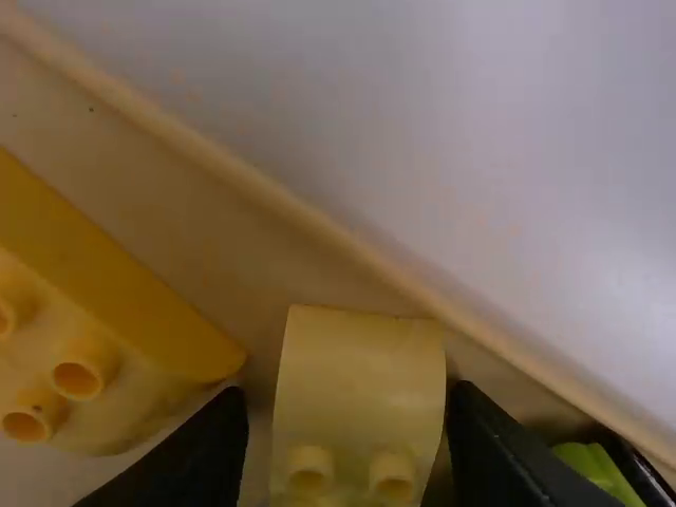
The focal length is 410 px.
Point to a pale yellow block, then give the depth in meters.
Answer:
[360, 374], 0.074 meters

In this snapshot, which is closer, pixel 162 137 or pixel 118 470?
pixel 162 137

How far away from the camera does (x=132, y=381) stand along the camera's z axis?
7.3 cm

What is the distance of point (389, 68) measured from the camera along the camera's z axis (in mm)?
72

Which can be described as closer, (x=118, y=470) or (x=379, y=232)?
(x=379, y=232)

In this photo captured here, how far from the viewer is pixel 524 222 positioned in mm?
83

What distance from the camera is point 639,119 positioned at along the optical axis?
0.244ft

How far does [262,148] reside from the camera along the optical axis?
0.078 meters

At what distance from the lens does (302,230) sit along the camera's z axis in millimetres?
81

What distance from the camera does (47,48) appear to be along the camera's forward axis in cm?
6.8

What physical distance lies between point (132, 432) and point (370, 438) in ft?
0.152

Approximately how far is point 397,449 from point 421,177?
5.1cm

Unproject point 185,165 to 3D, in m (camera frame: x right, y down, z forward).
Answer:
(-0.030, -0.017, 0.076)

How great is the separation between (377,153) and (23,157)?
66 mm

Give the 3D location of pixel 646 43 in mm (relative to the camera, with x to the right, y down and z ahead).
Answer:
(51, -36, 69)

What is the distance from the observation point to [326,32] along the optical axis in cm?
7.0
